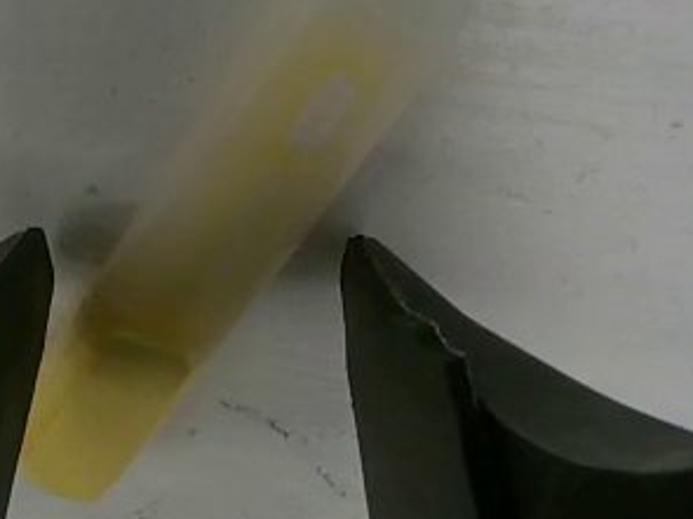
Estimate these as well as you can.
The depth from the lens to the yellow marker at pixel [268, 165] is 5.1 in.
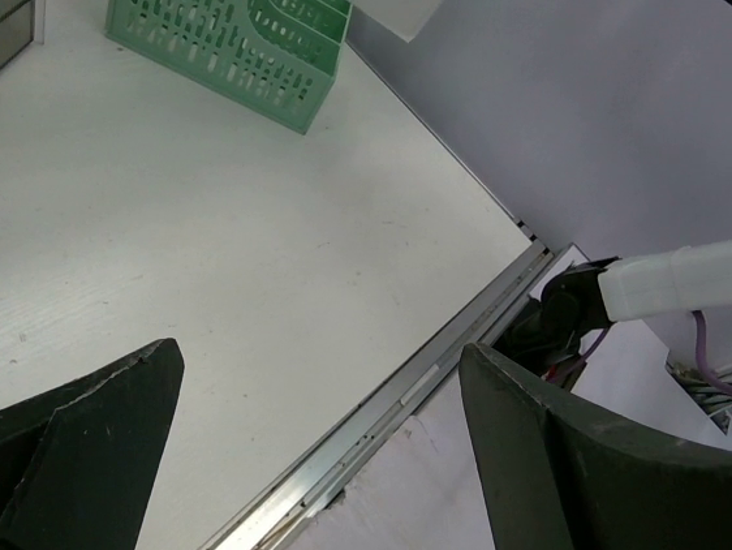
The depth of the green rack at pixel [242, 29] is 22.1 in.
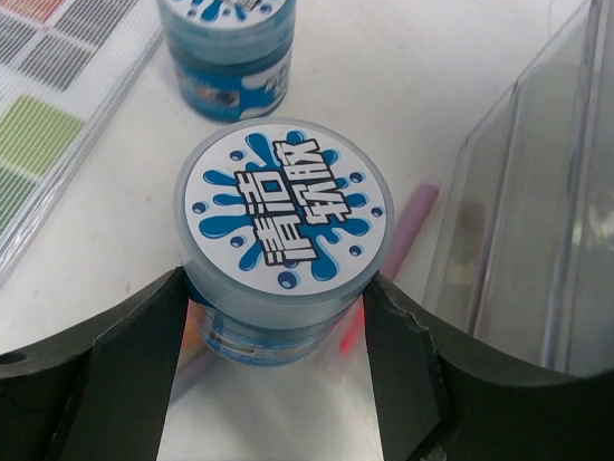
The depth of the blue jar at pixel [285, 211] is 4.8 in.
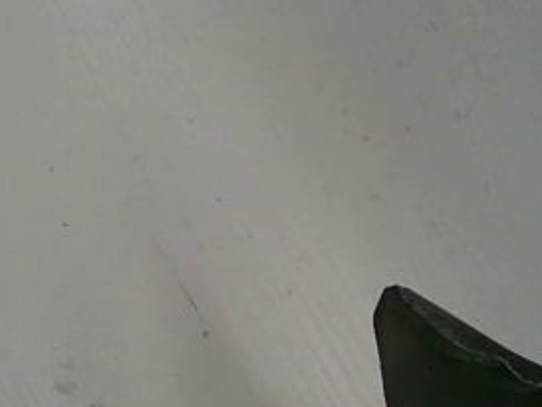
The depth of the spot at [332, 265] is 11.7 in.
